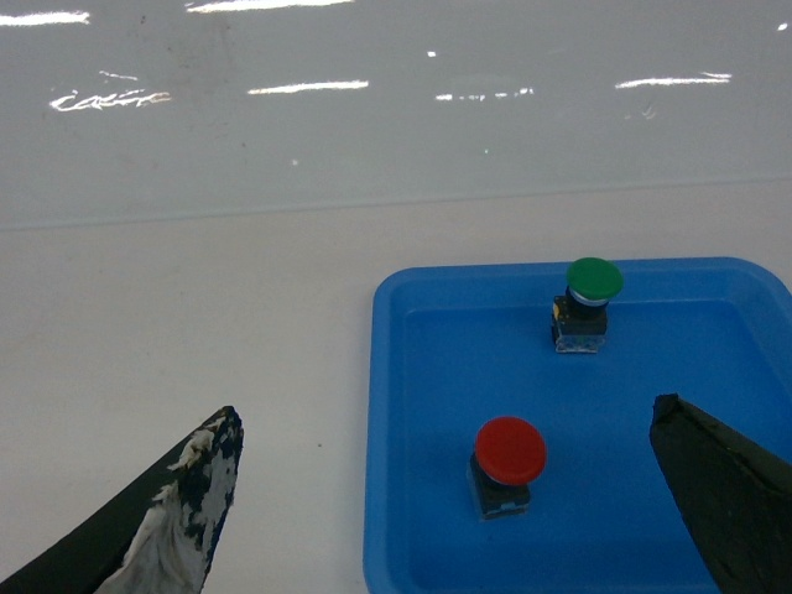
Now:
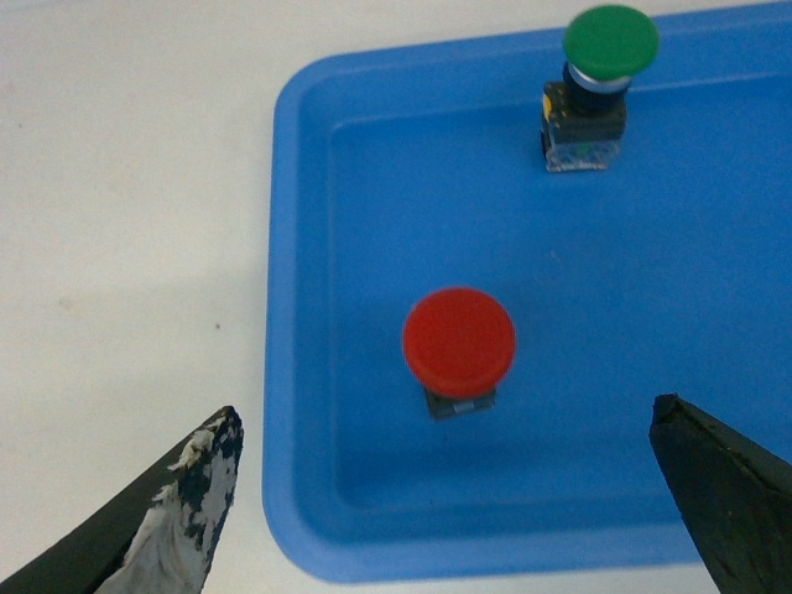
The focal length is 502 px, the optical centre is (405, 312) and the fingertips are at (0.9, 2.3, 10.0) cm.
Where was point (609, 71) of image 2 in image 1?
[595, 294]
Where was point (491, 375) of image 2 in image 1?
[532, 472]
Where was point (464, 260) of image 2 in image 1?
[502, 408]
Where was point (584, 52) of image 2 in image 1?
[579, 282]
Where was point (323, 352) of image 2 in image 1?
[401, 467]
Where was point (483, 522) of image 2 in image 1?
out of view
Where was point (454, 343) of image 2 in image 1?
[508, 449]
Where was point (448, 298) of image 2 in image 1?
[503, 421]
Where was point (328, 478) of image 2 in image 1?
[404, 564]
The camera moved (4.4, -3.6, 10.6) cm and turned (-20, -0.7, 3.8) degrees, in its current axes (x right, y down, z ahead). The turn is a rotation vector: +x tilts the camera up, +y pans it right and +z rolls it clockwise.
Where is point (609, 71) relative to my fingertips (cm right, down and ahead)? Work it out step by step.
In image 1: (595, 294)
Lens distortion: small, but there's too little parallax to triangulate reliably
Depth by eye ~ 20.2 cm
Right of the camera = (x - centre x) * depth / focal length = (609 - 405) * 20.2 / 502 = 8.2 cm
Down from the camera = (y - centre y) * depth / focal length = (71 - 312) * 20.2 / 502 = -9.7 cm
Offset = (right, down, depth) - fingertips = (8.2, -9.7, 20.2) - (0.9, 2.3, 10.0) = (7.3, -12.0, 10.2) cm
Between the fingers? no
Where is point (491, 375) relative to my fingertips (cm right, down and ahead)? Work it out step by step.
In image 1: (532, 472)
Lens distortion: small
With the camera's turn undone = (532, 472) rotated by (20, 0.7, -3.8) degrees = (537, 283)
Disparity in y = 283 - 375 = -92 px
Pixels from centre = 283 - 312 = -29 px
Depth = (focal length * move down - pixels from centre * move ahead) / disparity = (502 * (-3.6) - (-29) * 10.6) / (-92) = (-1807.2 - (-307.4)) / (-92) = -1499.8 / (-92) = 16.3 cm
Right of the camera = (x - centre x) * depth / focal length = (491 - 405) * 16.3 / 502 = 2.8 cm
Down from the camera = (y - centre y) * depth / focal length = (375 - 312) * 16.3 / 502 = 2.0 cm
Offset = (right, down, depth) - fingertips = (2.8, 2.0, 16.3) - (0.9, 2.3, 10.0) = (1.9, -0.3, 6.3) cm
Between the fingers? no
